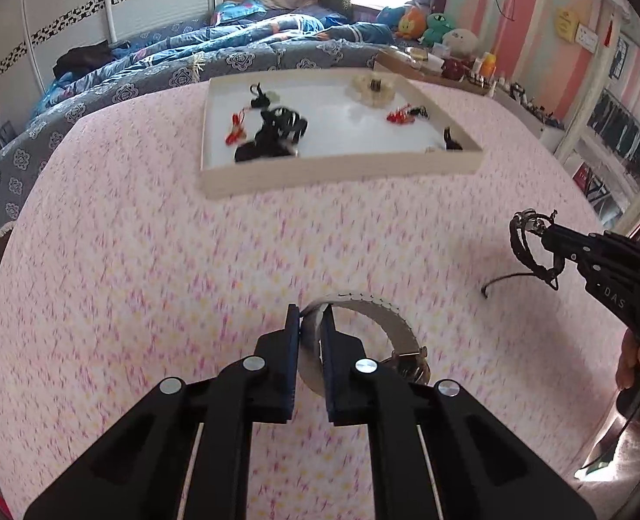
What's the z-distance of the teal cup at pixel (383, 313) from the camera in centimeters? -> There isn't a teal cup in this view.
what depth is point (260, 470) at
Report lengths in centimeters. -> 12.5 centimeters
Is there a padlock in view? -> no
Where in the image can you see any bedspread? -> (135, 275)
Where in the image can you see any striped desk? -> I can't tell, because I don't see any striped desk.
